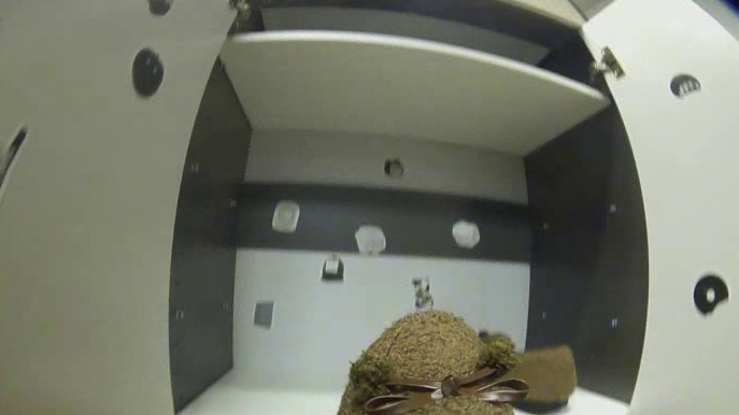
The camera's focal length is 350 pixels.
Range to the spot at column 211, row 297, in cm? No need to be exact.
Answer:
It's 37 centimeters away.
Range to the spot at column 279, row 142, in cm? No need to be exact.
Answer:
It's 54 centimeters away.
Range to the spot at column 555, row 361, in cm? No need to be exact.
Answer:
It's 26 centimeters away.
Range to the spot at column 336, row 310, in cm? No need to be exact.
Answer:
It's 48 centimeters away.
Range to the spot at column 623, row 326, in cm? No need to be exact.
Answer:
It's 29 centimeters away.
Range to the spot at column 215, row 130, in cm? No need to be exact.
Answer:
It's 36 centimeters away.
